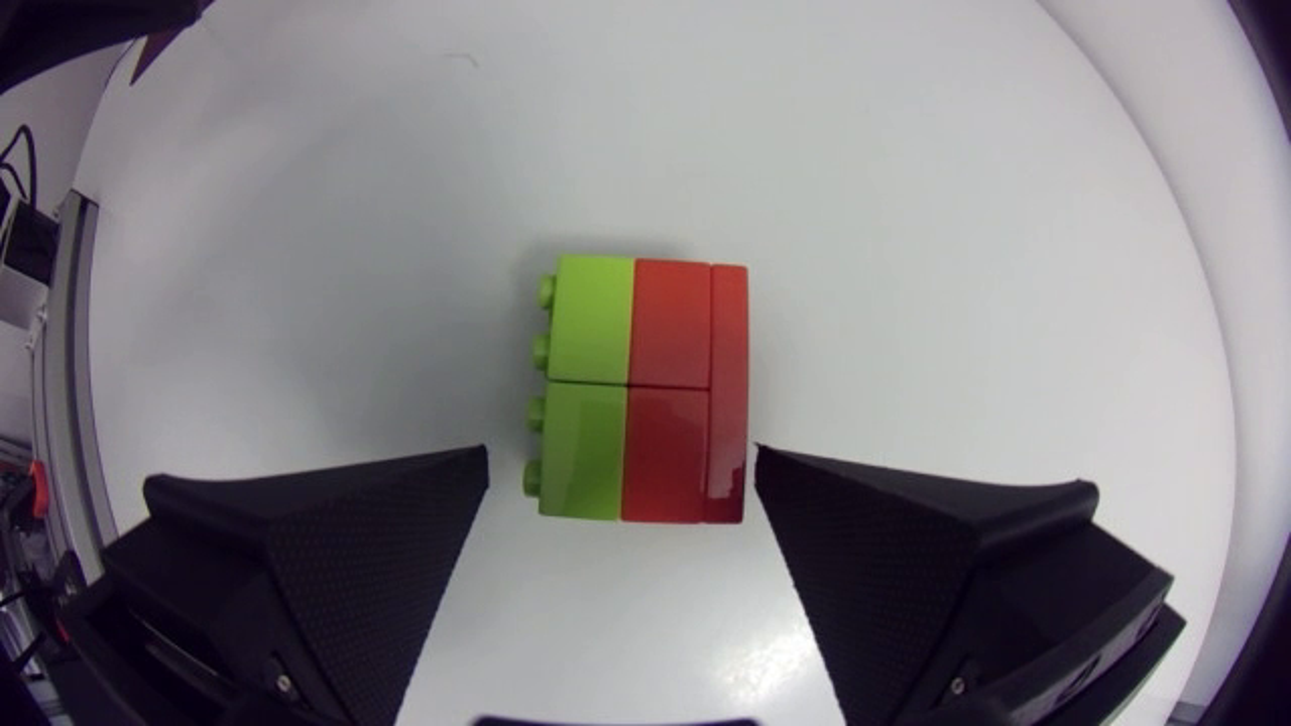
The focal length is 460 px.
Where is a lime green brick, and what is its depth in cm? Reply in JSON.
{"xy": [579, 414], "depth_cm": 10.4}
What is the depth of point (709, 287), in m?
0.111
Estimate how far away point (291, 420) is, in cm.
13.2
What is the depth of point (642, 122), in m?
0.158
